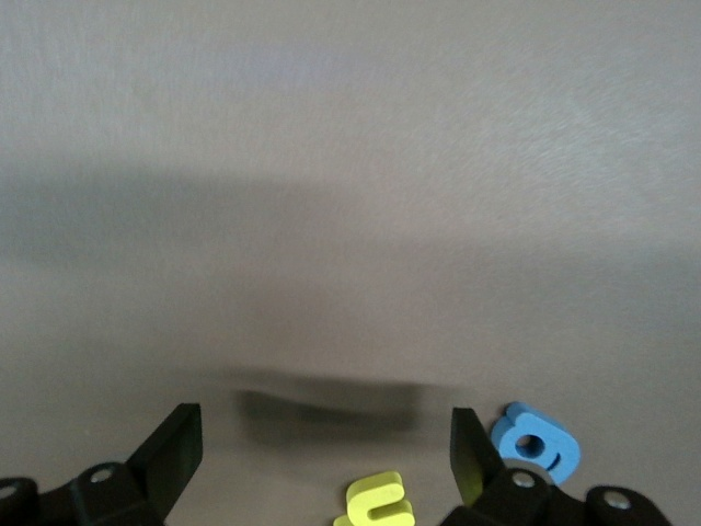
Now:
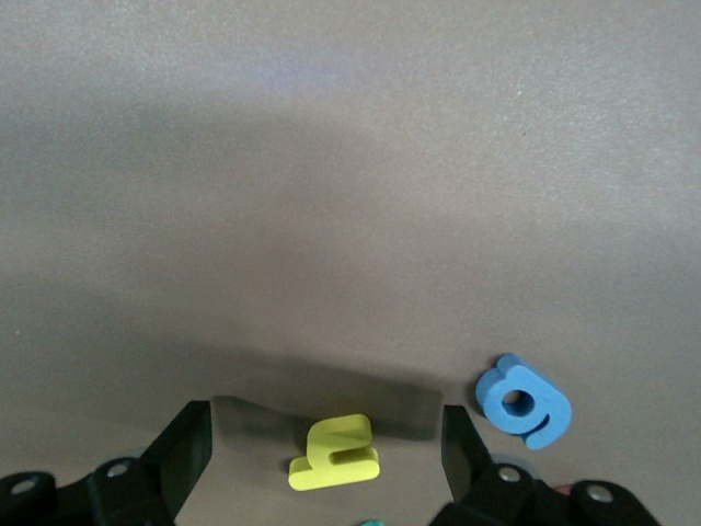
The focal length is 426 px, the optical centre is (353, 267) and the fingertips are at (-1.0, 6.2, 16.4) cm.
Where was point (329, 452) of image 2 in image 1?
[367, 510]
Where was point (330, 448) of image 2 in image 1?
[368, 506]
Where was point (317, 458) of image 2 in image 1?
[357, 516]
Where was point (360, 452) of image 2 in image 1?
[395, 506]
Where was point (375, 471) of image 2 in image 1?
[410, 522]
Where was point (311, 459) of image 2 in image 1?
[352, 517]
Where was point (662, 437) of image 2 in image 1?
[669, 462]
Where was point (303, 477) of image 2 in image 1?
out of view
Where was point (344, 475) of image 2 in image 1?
out of view
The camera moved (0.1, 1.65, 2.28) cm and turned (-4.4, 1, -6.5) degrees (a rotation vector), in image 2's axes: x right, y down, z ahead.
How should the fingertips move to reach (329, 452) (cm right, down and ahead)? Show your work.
In image 1: (367, 510)
Lens distortion: small, but the parallax is too slight for a reliable depth
Estimated depth: about 15.0 cm
Right of the camera = (x - centre x) * depth / focal length = (329 - 353) * 15.0 / 426 = -0.8 cm
Down from the camera = (y - centre y) * depth / focal length = (452 - 267) * 15.0 / 426 = 6.5 cm
Offset = (right, down, depth) - fingertips = (-0.8, 6.5, 15.0) - (-1.0, 6.2, 16.4) = (0.2, 0.3, -1.4) cm
Between the fingers? yes
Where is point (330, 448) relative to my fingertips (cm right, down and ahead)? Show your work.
In image 1: (368, 506)
Lens distortion: small
Corrected for the turn = (368, 506) rotated by (4.4, -1, 6.5) degrees = (336, 465)
Shift in y = 465 - 448 = 17 px
Pixels from centre = 465 - 267 = 198 px
Depth = (focal length * move down - pixels from centre * move ahead) / shift = (426 * 1.65 - 198 * 2.28) / 17 = (702.9 - 451.44) / 17 = 251.46 / 17 = 14.8 cm
Right of the camera = (x - centre x) * depth / focal length = (330 - 353) * 14.8 / 426 = -0.8 cm
Down from the camera = (y - centre y) * depth / focal length = (448 - 267) * 14.8 / 426 = 6.3 cm
Offset = (right, down, depth) - fingertips = (-0.8, 6.3, 14.8) - (-1.0, 6.2, 16.4) = (0.2, 0.1, -1.6) cm
Between the fingers? yes
